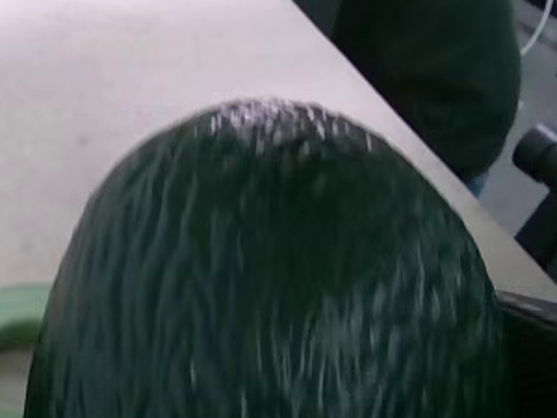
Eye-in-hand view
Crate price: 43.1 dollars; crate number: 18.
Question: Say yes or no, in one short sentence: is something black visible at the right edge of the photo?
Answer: Yes, something black is visible at the right edge.

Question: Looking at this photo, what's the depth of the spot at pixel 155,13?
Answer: 0.285 metres

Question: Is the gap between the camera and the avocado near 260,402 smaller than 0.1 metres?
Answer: Yes

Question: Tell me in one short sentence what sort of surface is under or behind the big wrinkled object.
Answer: A pale, flat surface is under or behind the big wrinkled object.

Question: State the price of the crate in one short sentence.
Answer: The crate costs 43.1 dollars.

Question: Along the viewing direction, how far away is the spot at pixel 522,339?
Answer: 0.092 metres

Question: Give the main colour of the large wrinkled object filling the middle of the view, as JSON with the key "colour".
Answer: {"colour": "dark green"}

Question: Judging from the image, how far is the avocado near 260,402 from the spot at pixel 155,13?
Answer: 0.242 metres

